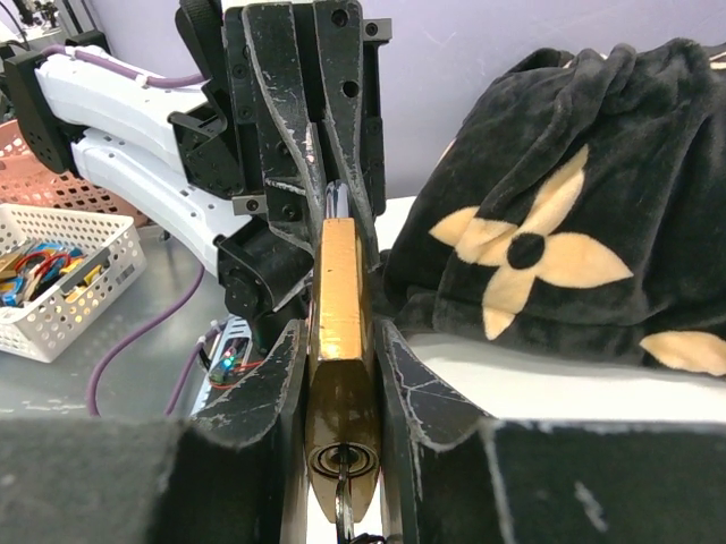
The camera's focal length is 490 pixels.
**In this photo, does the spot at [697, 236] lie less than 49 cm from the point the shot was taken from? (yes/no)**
Yes.

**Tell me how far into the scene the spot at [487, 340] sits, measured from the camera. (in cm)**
Depth: 45.8 cm.

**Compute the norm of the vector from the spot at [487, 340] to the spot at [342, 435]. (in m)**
0.378 m

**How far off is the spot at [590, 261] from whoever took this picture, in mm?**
It's about 391 mm away.

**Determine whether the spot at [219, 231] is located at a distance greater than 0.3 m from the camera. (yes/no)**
Yes.

